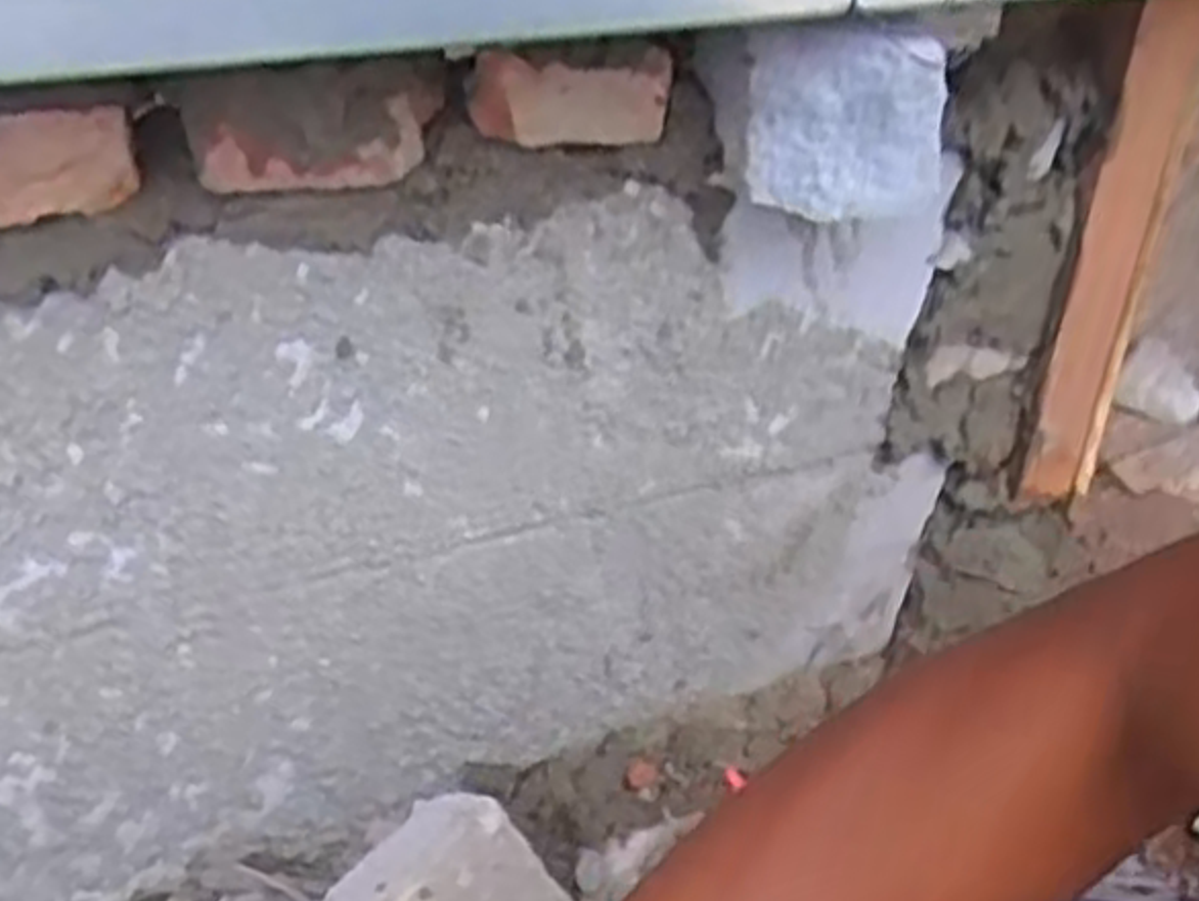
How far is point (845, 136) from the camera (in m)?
0.561
